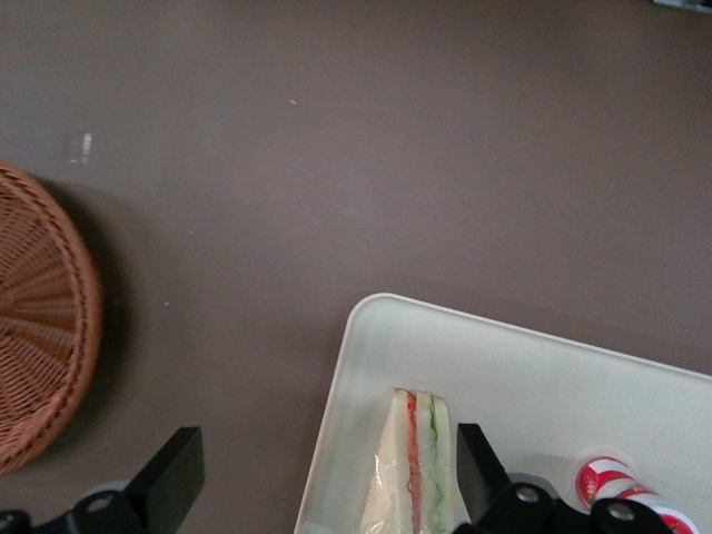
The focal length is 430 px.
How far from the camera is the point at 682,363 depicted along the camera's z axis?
372 mm

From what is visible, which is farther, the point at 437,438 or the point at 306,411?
the point at 306,411

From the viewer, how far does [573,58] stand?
375 mm

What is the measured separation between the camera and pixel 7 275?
1.313ft

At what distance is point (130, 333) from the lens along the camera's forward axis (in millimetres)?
408

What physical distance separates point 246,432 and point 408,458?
0.513ft

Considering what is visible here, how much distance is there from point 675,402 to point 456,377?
186 mm

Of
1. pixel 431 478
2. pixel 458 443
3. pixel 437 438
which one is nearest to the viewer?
pixel 458 443

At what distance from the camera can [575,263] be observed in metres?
0.38

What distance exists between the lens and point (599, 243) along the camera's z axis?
1.232ft

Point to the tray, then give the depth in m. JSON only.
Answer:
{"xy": [533, 378], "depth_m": 0.378}

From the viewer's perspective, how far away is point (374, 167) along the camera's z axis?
0.39m

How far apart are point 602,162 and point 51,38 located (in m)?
0.52

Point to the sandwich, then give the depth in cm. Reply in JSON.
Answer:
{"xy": [415, 466], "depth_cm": 34.0}

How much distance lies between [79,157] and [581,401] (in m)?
0.51

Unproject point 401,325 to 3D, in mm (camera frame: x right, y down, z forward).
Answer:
(37, 46, 386)

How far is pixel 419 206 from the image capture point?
0.39m

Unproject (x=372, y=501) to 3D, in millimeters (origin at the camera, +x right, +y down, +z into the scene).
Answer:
(12, 206, 388)
